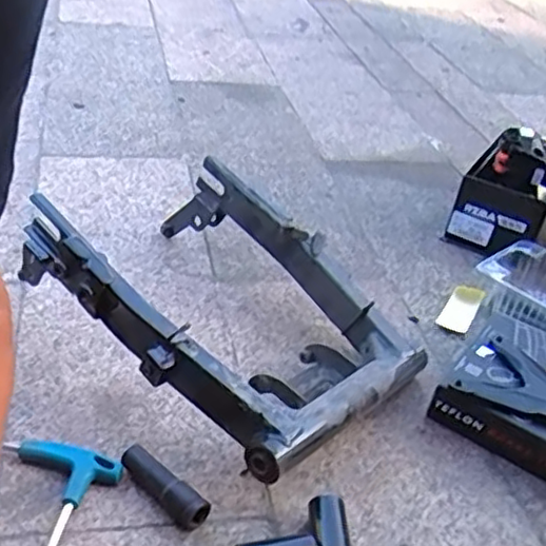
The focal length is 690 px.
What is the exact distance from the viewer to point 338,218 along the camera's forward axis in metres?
0.87

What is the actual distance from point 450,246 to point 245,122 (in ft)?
1.28

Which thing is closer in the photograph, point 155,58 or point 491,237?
point 491,237

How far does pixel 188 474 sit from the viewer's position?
1.729ft

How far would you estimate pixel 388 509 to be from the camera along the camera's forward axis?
1.732ft

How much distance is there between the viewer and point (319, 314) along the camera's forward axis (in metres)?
0.70

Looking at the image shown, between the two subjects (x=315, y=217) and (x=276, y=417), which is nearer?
(x=276, y=417)

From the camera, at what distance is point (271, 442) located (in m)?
0.49

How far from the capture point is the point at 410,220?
2.923 ft

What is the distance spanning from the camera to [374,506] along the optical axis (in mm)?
529

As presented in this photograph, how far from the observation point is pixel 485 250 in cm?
83.9

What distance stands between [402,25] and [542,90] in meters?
0.35

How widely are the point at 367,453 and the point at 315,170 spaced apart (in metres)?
0.49

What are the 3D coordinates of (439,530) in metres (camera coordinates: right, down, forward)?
(0.125, 0.194, 0.519)

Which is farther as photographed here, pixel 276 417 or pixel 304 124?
pixel 304 124

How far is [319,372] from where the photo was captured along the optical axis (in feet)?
2.02

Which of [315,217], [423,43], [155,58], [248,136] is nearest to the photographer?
[315,217]

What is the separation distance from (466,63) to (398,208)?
24.65 inches

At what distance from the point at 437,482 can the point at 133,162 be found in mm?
578

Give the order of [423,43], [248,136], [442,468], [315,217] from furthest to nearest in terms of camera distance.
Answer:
1. [423,43]
2. [248,136]
3. [315,217]
4. [442,468]

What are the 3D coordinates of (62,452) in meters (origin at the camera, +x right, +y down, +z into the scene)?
(-0.162, 0.139, 0.519)

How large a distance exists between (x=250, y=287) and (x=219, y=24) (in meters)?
0.86

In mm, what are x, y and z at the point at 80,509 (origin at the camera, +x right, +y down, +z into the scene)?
(-140, 172, 487)
